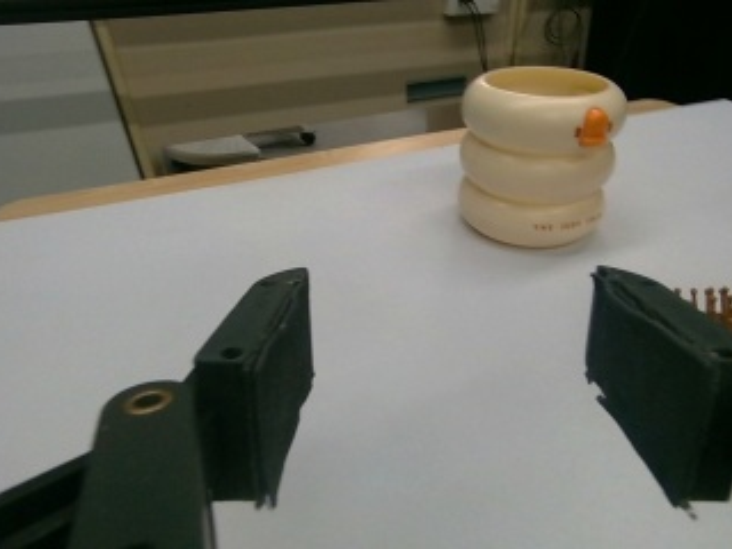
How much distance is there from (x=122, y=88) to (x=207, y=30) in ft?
0.848

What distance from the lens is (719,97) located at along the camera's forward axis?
4.430 ft

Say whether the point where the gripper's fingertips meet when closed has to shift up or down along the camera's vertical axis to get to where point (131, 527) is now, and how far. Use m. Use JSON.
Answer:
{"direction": "down", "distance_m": 0.017}

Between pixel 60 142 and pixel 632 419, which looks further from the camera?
pixel 60 142

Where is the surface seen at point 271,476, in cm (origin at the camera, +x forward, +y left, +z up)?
(7.8, 1.5, -3.1)

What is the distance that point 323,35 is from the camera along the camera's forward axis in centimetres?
137.9

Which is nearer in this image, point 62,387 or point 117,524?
point 117,524

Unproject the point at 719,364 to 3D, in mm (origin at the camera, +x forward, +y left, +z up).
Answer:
(64, -48, -12)

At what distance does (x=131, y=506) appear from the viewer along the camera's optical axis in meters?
0.051

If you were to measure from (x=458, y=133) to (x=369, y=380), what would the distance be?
15.56 inches

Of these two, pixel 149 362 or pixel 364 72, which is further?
pixel 364 72

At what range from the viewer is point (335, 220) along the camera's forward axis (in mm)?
374

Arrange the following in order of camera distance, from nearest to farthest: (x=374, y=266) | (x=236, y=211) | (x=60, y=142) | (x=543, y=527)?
(x=543, y=527)
(x=374, y=266)
(x=236, y=211)
(x=60, y=142)

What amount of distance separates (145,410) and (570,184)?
284 mm

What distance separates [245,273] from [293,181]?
0.143m

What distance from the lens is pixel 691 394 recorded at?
6.9 cm

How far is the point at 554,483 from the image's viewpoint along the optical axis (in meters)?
0.188

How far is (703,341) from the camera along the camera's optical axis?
70 mm

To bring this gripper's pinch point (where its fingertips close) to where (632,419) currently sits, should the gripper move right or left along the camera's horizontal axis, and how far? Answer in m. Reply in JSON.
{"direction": "right", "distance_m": 0.030}

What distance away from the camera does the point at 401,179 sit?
432 mm

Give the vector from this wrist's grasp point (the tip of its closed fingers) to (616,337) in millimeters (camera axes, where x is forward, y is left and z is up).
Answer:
(-25, -29, -4)

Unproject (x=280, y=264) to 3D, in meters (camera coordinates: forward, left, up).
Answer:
(0.330, 0.056, 0.007)

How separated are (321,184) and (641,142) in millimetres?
326

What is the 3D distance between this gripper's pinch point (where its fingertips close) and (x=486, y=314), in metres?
0.171

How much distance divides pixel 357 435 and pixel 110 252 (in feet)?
0.772

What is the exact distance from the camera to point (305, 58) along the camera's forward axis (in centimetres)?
140.0

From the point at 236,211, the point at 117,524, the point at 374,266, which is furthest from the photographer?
the point at 236,211
